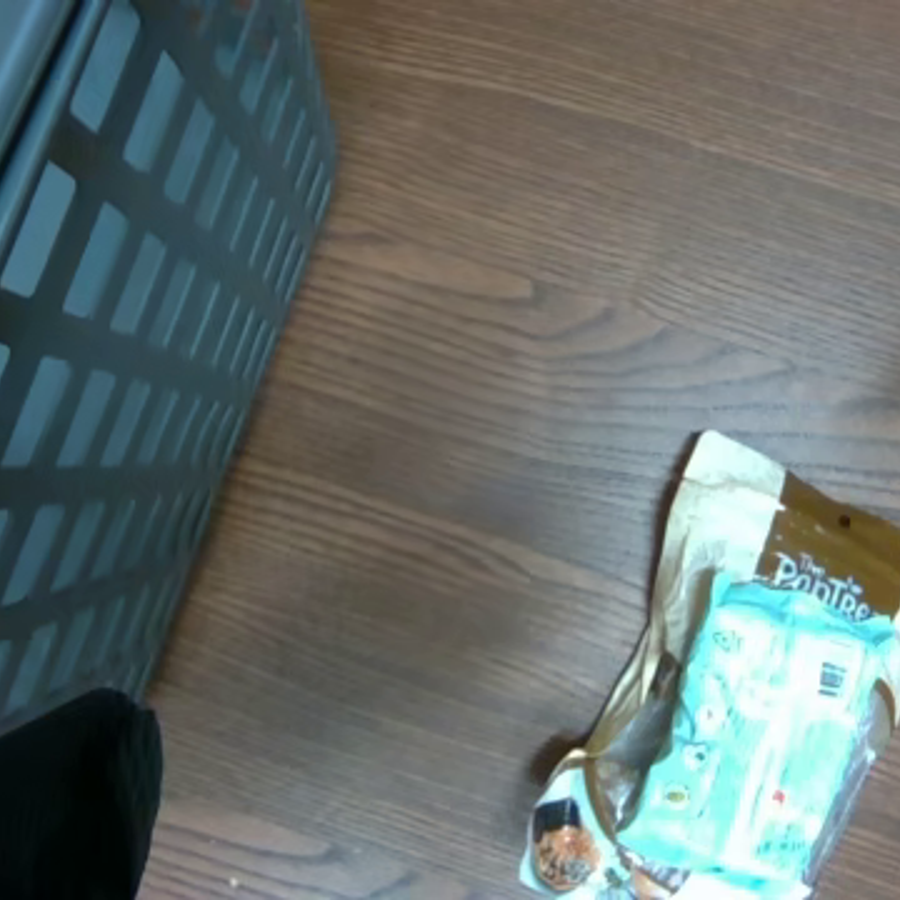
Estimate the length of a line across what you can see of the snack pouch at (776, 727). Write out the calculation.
Physical size ≈ 11.0 cm
Endpoints: (630, 663), (866, 766)
Size in the image = √((866 − 630)² + (766 − 663)²) = 257 px
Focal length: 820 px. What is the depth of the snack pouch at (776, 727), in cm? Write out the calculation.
Distance = focal length × physical size / size in the image = 820 × 11.0 / 257 = 35.1 cm
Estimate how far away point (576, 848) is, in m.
0.352
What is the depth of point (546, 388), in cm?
39.4
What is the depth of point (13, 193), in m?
0.137
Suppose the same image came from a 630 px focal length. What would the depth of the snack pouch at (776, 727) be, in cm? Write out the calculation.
Distance = focal length × physical size / size in the image = 630 × 11.0 / 257 = 27.0 cm
